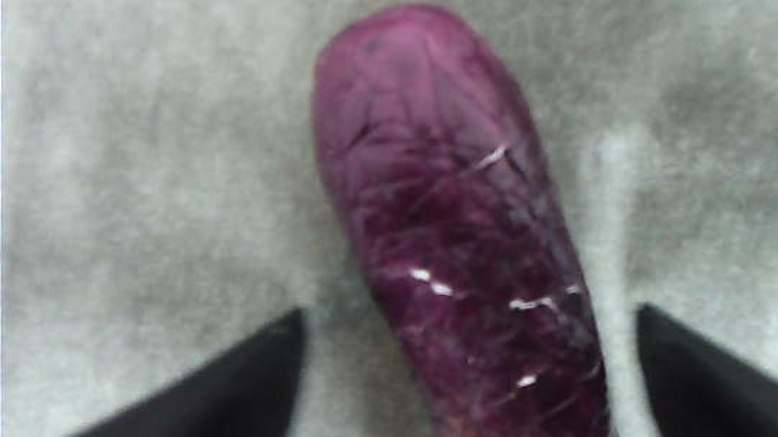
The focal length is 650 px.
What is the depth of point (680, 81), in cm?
15.1
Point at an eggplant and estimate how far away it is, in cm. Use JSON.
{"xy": [433, 161], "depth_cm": 10.6}
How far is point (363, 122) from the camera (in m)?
0.106
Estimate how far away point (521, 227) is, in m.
0.107
